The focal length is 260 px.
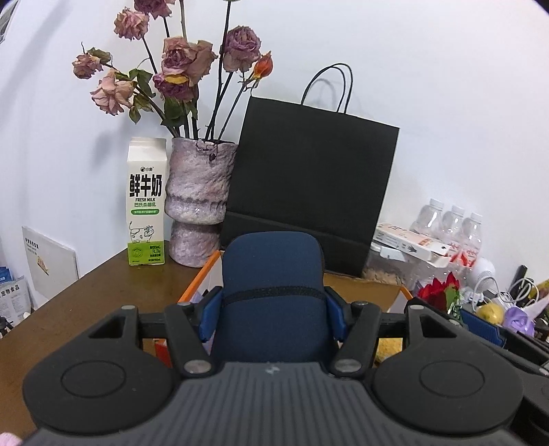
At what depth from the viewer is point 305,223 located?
0.418 m

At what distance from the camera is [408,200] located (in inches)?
19.27

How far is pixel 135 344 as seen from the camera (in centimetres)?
6.5

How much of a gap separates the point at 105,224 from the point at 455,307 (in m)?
0.766

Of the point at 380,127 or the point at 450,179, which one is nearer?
the point at 380,127

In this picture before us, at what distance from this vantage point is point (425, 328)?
8.1cm

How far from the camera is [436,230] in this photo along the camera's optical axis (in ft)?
1.562

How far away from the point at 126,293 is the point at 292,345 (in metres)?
0.349

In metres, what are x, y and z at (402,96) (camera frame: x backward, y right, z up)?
(-0.428, 0.265, 0.272)

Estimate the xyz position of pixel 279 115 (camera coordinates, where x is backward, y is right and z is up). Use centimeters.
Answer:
(-38.1, 1.0, 18.0)

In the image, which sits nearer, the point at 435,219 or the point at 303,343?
the point at 303,343

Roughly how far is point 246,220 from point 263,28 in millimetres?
412

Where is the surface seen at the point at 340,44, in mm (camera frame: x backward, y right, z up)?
(-413, 137, 378)

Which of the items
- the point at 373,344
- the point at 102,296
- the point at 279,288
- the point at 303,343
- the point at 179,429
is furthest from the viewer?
the point at 102,296

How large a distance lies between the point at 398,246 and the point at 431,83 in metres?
0.362

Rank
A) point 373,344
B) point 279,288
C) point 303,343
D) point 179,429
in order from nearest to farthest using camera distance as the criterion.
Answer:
point 179,429
point 373,344
point 303,343
point 279,288

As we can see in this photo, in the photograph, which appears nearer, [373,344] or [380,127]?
[373,344]

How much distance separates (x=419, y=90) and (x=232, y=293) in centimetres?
54.2

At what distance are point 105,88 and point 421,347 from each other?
1.420 feet

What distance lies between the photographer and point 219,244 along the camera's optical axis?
1.476 feet

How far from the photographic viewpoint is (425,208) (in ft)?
1.579

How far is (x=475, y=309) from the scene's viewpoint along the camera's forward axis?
17.00 inches

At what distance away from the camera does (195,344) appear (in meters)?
0.070
